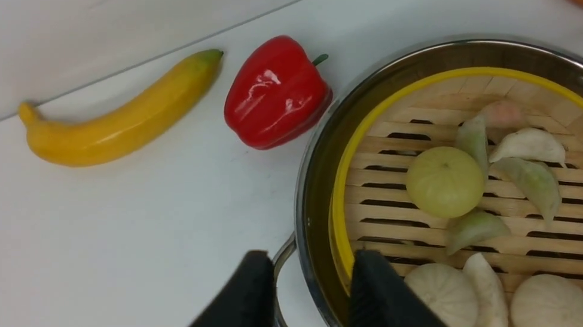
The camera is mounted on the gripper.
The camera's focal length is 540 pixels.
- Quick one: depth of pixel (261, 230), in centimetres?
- 45.3 centimetres
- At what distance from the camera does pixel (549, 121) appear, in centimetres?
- 42.1 centimetres
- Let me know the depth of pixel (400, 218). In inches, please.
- 16.1 inches
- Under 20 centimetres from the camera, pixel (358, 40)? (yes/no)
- No
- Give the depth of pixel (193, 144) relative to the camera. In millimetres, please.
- 482 millimetres
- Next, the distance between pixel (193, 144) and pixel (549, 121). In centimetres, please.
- 29.6 centimetres
